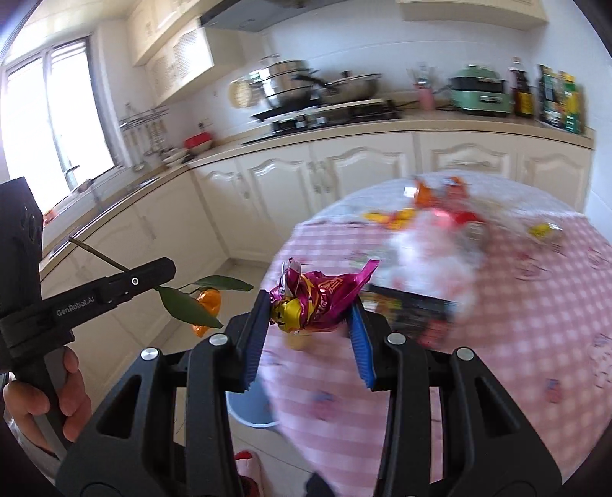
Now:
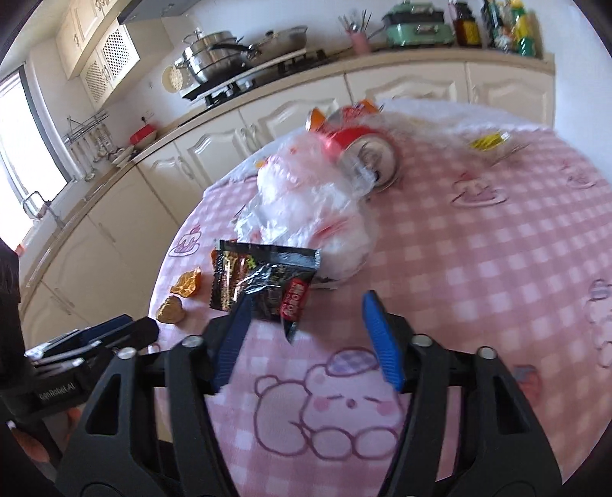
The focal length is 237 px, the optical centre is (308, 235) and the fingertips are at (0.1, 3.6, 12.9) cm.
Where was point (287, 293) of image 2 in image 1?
[429, 329]
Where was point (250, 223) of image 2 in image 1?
[392, 274]
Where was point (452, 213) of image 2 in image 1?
[515, 283]
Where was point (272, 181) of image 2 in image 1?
[413, 245]
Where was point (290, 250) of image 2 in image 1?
[426, 299]
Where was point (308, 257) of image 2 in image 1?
[439, 305]
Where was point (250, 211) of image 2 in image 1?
[390, 264]
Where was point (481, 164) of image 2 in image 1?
[534, 247]
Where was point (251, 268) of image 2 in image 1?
[396, 309]
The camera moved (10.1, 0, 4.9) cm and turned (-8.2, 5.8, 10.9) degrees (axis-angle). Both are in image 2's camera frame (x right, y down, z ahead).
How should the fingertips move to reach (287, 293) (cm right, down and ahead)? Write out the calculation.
Same point in image 1: (429, 329)
Lens distortion: too large to triangulate
Depth: about 12.8 cm
Right of the camera = (x - centre x) * depth / focal length = (287 - 308) * 12.8 / 237 = -1.1 cm
Down from the camera = (y - centre y) * depth / focal length = (293 - 235) * 12.8 / 237 = 3.1 cm
From the fingertips = (right, down, depth) - fingertips = (-1.1, 3.1, 12.8) - (0.1, 3.6, 12.9) = (-1.2, -0.5, -0.1) cm
Would closing now pinch that exact spot? yes
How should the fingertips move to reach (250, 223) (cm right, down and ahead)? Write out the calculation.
Same point in image 1: (392, 274)
Lens distortion: small
With the camera's turn undone = (392, 274) rotated by (8.2, -5.8, -10.9) degrees = (368, 226)
Disparity in x = 368 - 250 = 118 px
Pixels from centre = 368 - 308 = 60 px
Depth = (focal length * move right - pixels from centre * move ahead) / disparity = (237 * 10.1 - 60 * 4.9) / 118 = (2393.7 - 294) / 118 = 2099.7 / 118 = 17.8 cm
Right of the camera = (x - centre x) * depth / focal length = (250 - 308) * 17.8 / 237 = -4.4 cm
Down from the camera = (y - centre y) * depth / focal length = (223 - 235) * 17.8 / 237 = -0.9 cm
From the fingertips = (right, down, depth) - fingertips = (-4.4, -0.9, 17.8) - (0.1, 3.6, 12.9) = (-4.5, -4.5, 4.9) cm
Would closing now pinch that exact spot? no
